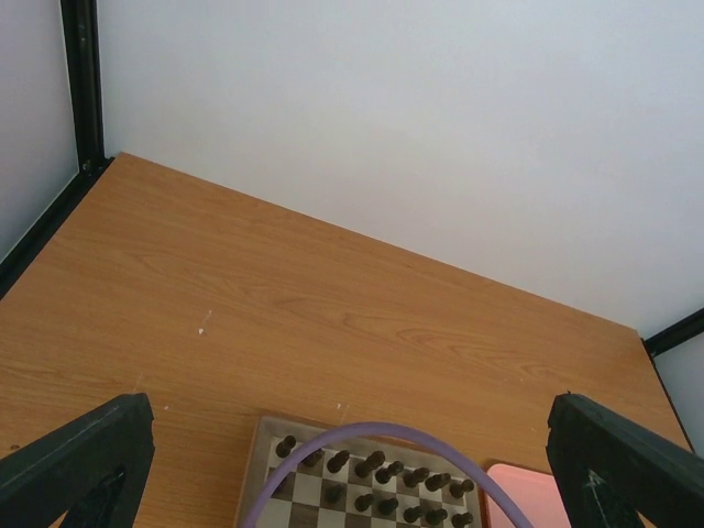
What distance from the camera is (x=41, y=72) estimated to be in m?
0.52

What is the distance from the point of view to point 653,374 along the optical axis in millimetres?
872

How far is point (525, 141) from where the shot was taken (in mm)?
633

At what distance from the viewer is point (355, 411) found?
57.1cm

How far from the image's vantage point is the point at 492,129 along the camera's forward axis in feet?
2.04

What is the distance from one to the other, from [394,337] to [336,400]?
0.503 feet

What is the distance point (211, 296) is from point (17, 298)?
22.1cm

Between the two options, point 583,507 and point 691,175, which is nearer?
point 583,507

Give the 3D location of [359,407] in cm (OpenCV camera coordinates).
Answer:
(1.5, 18.9, 57.6)

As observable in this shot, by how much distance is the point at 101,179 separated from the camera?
651 mm

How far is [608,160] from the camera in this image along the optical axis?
25.33 inches

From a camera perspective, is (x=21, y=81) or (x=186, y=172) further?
(x=186, y=172)

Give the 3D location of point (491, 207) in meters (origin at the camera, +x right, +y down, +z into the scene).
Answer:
(0.244, -0.100, 0.730)

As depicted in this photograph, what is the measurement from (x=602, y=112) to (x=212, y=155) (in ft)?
1.91

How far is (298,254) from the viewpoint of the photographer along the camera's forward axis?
27.86 inches

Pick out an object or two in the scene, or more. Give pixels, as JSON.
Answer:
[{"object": "purple cable", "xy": [385, 428]}]

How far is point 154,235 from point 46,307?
17.0cm

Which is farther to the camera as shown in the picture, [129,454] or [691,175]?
[691,175]
